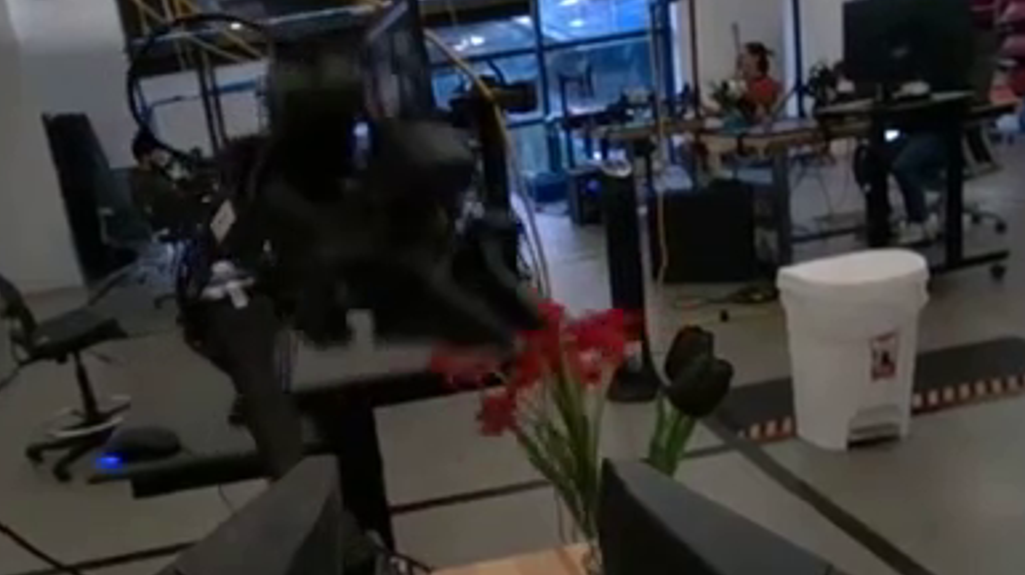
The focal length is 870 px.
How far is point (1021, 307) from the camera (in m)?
4.019
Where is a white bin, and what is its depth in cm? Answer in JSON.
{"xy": [853, 296], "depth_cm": 278.6}
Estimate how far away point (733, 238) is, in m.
5.131
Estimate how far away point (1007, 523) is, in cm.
241.5
